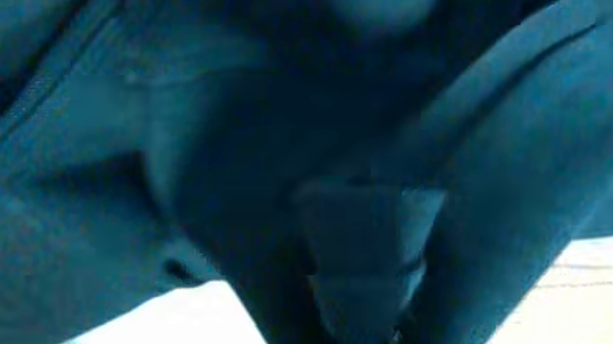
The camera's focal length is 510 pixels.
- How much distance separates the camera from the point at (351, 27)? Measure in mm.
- 173 mm.
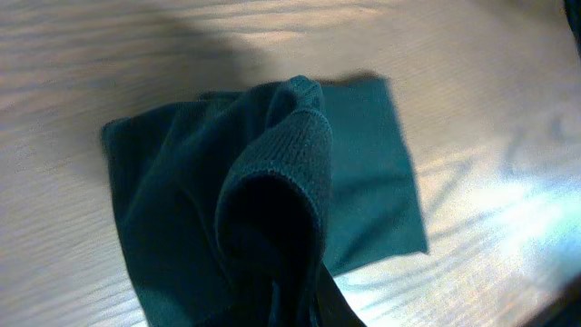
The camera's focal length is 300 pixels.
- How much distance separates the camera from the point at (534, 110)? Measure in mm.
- 355 mm.
